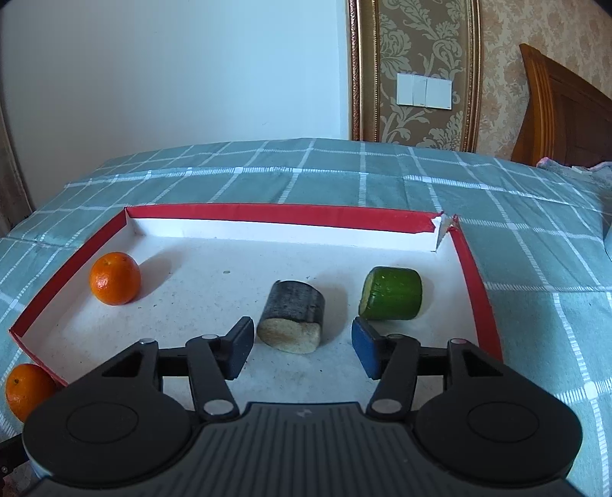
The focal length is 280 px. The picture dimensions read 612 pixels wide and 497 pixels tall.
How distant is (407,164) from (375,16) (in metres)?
0.46

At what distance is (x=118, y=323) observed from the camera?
17.8cm

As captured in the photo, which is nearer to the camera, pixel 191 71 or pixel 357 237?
pixel 357 237

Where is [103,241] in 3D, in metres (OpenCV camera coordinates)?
(-0.197, -0.014, 0.235)

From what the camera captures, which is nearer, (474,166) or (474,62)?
(474,166)

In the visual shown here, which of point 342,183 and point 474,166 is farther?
point 474,166

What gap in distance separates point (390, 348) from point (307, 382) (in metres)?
0.07

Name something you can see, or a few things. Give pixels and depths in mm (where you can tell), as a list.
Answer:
- red box (268, 214): 240 mm
- wooden headboard (566, 111)

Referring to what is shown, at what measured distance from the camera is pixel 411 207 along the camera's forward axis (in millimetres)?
296

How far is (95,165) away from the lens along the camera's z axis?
2.431ft

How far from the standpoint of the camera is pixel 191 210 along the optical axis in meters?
0.25

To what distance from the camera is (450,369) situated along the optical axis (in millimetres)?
69

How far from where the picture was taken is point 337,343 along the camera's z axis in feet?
0.54

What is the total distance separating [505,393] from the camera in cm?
5.2

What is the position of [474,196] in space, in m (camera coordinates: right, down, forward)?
(0.221, -0.077, 0.318)

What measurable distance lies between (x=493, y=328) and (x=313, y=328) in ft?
0.32

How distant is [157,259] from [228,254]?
70 mm

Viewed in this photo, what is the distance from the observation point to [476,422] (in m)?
0.04
